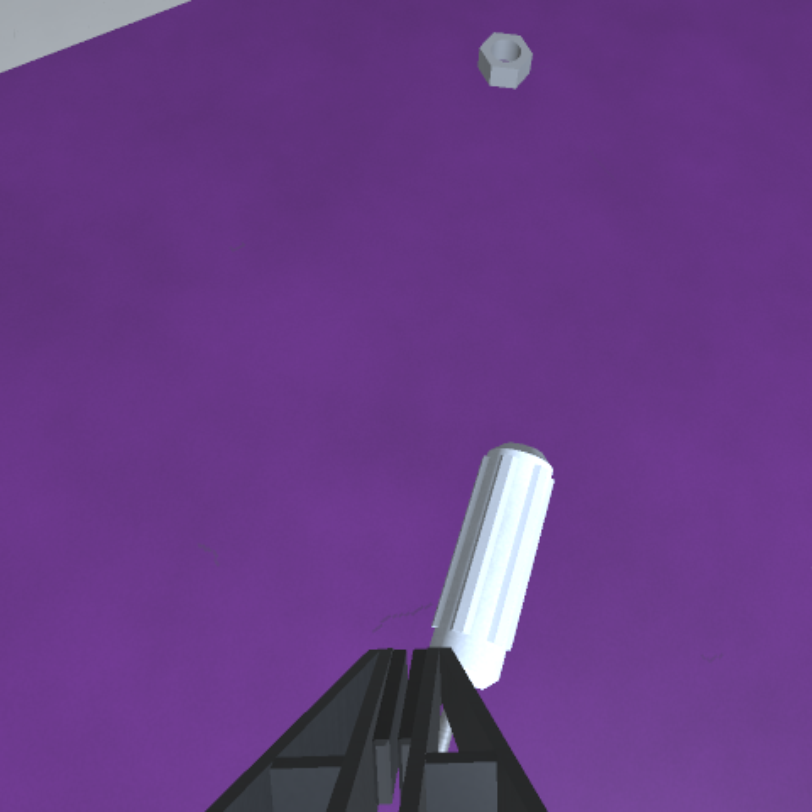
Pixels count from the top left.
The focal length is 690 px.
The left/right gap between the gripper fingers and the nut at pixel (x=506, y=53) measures 0.8 inches right.
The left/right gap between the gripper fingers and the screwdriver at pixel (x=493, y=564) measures 0.5 inches right.
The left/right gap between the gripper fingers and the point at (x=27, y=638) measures 3.9 inches left.
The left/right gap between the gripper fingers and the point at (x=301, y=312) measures 1.7 inches left.
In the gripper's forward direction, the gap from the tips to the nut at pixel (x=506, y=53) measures 6.8 inches.
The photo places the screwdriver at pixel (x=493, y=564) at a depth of 6.4 inches.
